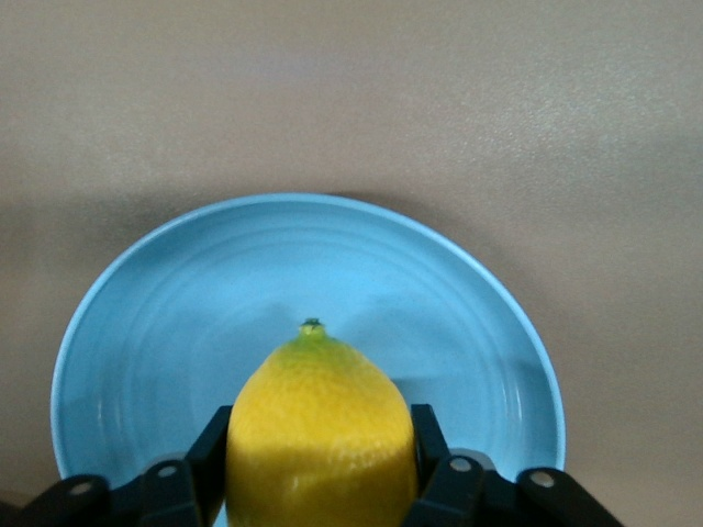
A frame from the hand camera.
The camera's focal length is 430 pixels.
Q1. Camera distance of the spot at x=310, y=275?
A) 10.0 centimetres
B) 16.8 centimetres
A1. B

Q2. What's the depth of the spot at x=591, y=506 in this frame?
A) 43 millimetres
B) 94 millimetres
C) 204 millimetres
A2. B

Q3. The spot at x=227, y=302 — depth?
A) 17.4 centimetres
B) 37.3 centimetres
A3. A

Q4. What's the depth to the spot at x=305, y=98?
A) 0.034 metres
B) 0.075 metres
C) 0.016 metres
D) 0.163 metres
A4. D

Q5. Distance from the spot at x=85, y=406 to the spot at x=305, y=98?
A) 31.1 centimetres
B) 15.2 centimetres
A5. B

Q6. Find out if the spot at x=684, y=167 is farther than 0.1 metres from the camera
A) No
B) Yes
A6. B

